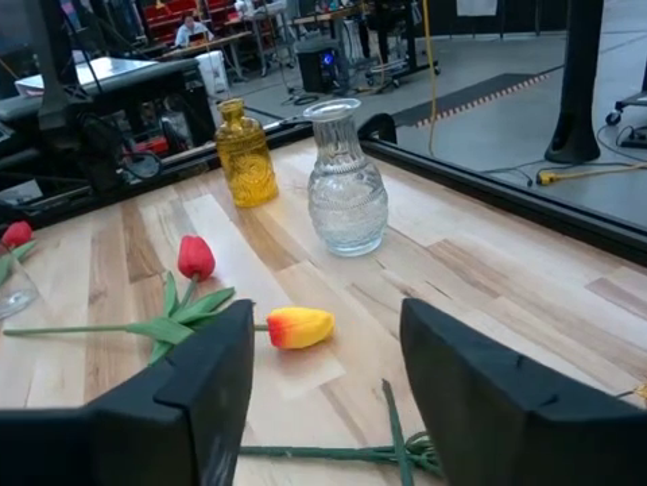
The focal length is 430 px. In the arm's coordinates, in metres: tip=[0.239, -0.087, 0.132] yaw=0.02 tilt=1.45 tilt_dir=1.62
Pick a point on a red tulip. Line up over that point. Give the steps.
Red tulip: pixel (197, 254)
Spot straight below the gripper: below the image
Offset right in the image ≈ -0.125 m
Offset up in the image ≈ 0.274 m
Image right, in the arm's axes = (cos(yaw), sin(yaw)) = (cos(0.02), sin(0.02)) = (1.000, 0.020)
Image up, in the arm's axes = (-sin(yaw), cos(yaw)) = (-0.020, 1.000)
Move = offset right × image right + offset up × image up = -0.125 × (1.000, 0.020) + 0.274 × (-0.020, 1.000) = (-0.130, 0.272) m
Goal = tip + move = (0.239, -0.087) + (-0.130, 0.272) = (0.109, 0.185) m
Distance to move = √((-0.130)² + 0.272²) = 0.301 m
Lined up before the move (within 0.02 m)? 0.301 ≥ 0.02, so no
